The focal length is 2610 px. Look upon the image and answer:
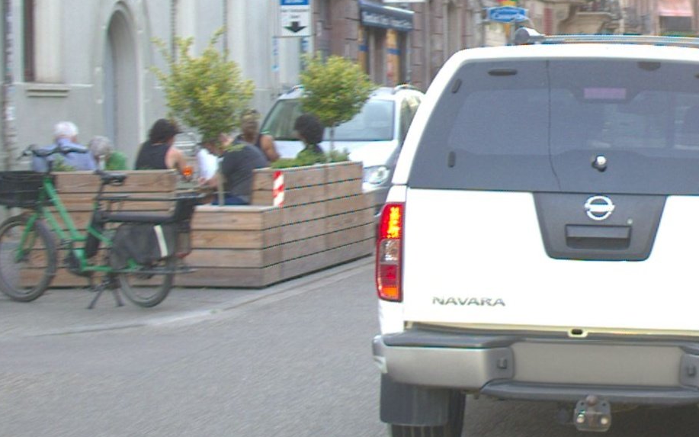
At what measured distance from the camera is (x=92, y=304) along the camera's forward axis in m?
18.5

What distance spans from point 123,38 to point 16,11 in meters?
4.01

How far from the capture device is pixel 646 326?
9677mm

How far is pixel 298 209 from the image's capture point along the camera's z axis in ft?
69.0

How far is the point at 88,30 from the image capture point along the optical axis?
96.4 ft

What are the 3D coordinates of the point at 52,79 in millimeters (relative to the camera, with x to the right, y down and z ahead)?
(-3140, -1459, 27818)

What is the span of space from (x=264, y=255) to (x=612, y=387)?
35.6 feet

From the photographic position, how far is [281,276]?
2042 centimetres

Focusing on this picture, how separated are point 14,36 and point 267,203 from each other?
7.08 metres

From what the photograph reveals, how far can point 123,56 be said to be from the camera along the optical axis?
3073 cm

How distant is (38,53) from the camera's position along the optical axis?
90.2 feet

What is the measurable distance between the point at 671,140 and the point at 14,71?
16493 mm

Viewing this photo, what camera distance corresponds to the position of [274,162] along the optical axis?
888 inches

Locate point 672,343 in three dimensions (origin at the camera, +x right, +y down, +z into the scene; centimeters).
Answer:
(120, 46, 972)

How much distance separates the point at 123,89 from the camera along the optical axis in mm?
30814

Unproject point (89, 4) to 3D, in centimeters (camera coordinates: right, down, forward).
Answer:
(-291, -237, 2939)
